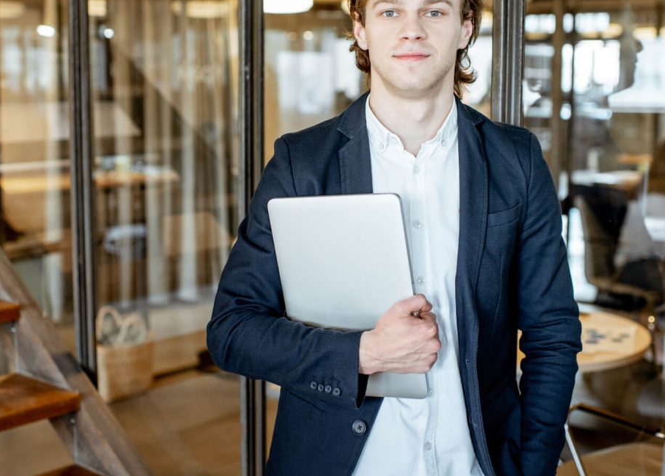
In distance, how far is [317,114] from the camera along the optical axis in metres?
3.61

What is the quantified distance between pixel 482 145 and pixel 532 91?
0.47 meters

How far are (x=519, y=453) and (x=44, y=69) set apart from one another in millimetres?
3396

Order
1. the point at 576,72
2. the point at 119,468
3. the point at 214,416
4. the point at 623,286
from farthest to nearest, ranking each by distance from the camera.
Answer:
1. the point at 623,286
2. the point at 214,416
3. the point at 119,468
4. the point at 576,72

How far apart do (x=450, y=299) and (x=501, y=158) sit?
0.27 metres

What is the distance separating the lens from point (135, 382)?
12.2 feet

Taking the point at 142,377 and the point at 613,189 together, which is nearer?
the point at 142,377

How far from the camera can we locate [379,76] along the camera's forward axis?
59.4 inches

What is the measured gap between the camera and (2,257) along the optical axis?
3092 millimetres

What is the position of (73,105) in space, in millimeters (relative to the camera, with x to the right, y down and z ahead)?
(-879, -448, 2888)

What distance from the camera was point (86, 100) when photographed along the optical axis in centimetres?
288

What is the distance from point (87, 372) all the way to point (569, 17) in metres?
1.92

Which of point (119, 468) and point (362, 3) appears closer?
point (362, 3)

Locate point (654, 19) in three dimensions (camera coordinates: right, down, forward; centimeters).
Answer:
(148, -100, 388)

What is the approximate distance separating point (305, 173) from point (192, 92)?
15.6 ft

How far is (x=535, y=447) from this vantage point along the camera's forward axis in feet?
5.14

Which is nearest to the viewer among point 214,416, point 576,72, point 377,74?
point 377,74

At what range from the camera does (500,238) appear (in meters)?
1.51

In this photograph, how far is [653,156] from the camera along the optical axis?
208 inches

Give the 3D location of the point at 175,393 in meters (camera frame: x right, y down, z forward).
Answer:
(-0.68, 0.68, 3.76)

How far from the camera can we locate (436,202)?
4.98 feet

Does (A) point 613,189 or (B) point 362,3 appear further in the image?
(A) point 613,189

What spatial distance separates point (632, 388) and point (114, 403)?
2.08 meters
